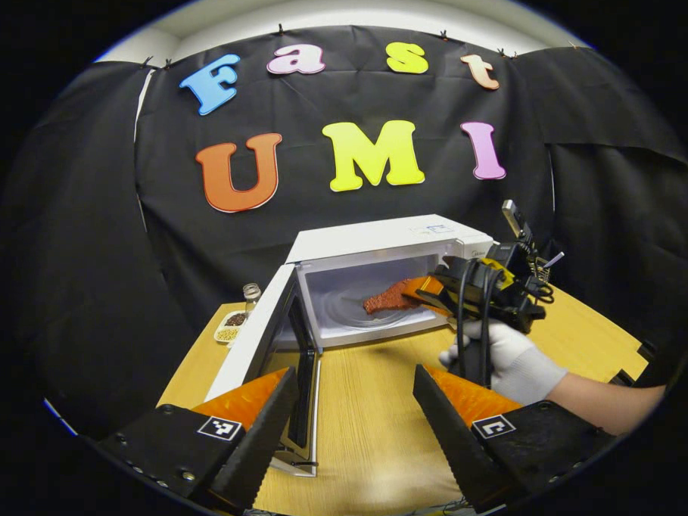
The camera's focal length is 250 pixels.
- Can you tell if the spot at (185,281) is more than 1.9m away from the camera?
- no
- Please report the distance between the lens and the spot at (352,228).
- around 61.6cm
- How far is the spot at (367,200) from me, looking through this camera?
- around 81.5cm
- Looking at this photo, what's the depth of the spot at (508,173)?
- around 80.0cm
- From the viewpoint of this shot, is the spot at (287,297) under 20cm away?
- no
